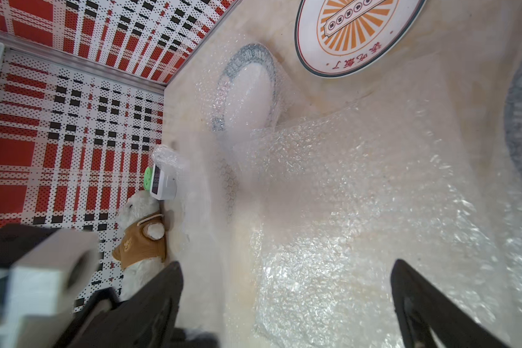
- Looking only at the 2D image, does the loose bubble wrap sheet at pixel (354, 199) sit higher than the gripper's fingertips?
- Yes.
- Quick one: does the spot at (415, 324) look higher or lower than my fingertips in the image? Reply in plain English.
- In the image, the spot at (415, 324) appears lower than the fingertips.
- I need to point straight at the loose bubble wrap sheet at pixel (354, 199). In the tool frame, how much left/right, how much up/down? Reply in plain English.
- It's 0.083 m right and 0.063 m down in the gripper's frame.
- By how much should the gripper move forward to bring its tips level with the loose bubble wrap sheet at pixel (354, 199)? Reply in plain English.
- Around 0.137 m forward.
